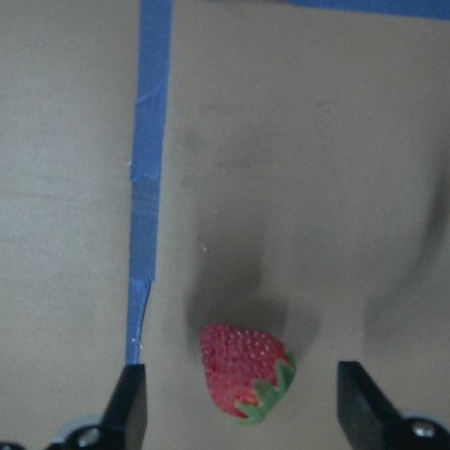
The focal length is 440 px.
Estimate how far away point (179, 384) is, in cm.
18.0
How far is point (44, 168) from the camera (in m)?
0.15
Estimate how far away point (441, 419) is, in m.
0.18
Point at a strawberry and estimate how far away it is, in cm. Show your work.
Location: (248, 366)
Endpoints: (200, 339), (280, 396)
Size in pixels = √((280 - 200)² + (396 - 339)²) = 98 px
Physical size ≈ 3.6 cm
Distance from the camera = focal length × physical size / size in pixels = 440 × 3.6 / 98 = 16.2 cm
